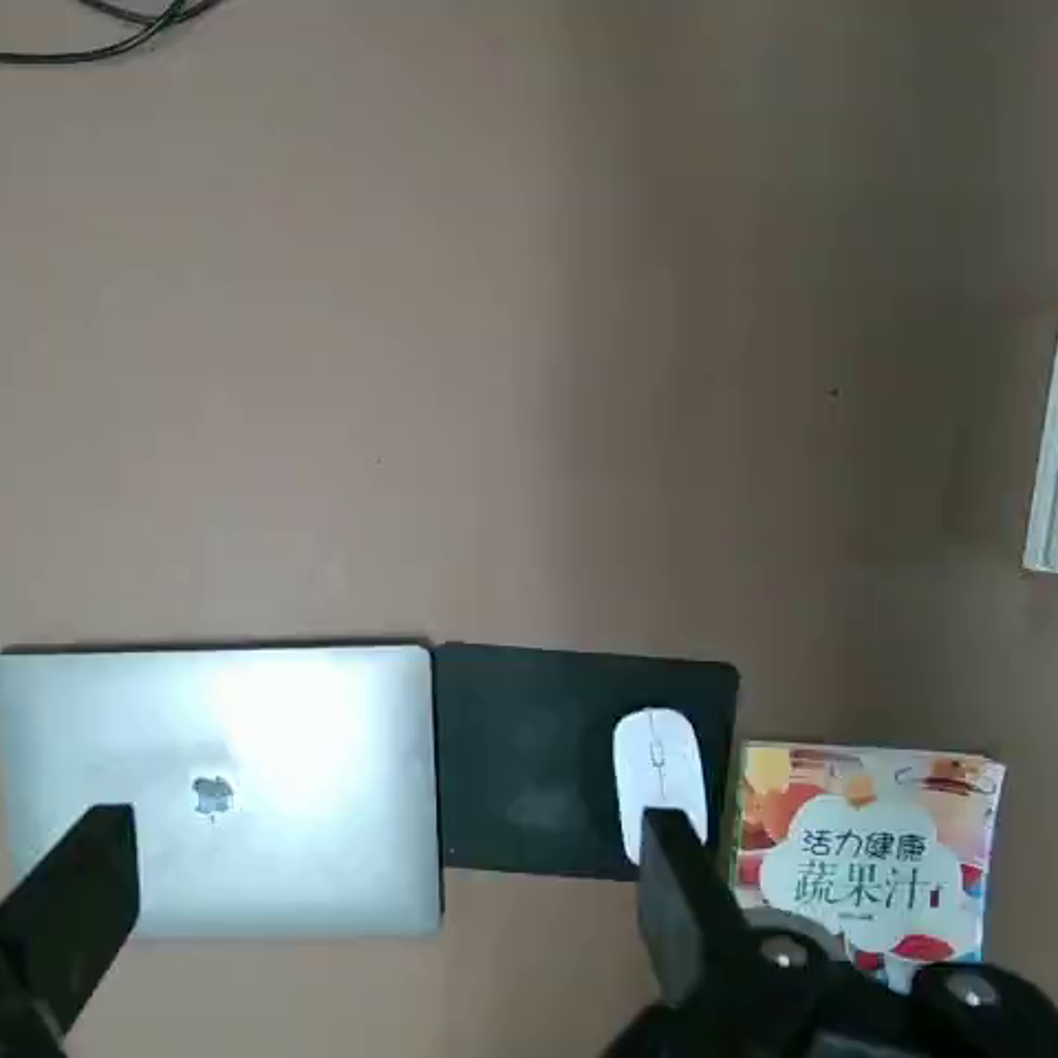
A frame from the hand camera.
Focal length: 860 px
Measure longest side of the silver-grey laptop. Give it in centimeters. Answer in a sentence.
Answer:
The longest visible dimension of the silver-grey laptop is 30.4cm.
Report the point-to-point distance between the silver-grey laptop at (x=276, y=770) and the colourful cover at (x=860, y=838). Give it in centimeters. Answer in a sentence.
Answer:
The 3D distance between the silver-grey laptop at (x=276, y=770) and the colourful cover at (x=860, y=838) comes to 40.3cm.
